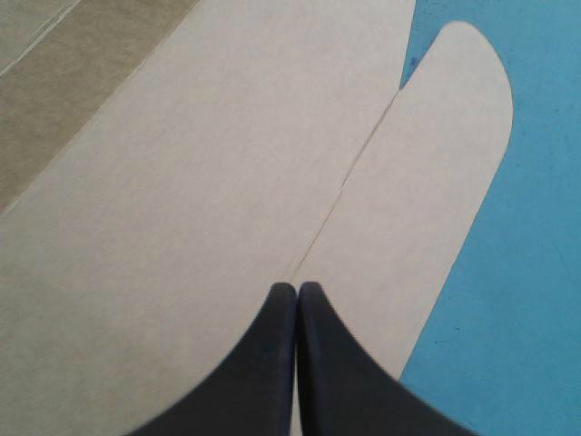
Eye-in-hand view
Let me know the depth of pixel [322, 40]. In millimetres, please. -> 383
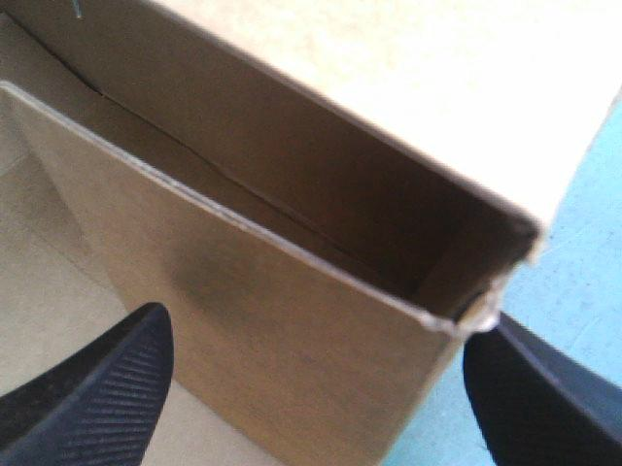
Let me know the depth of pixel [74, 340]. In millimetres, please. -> 258
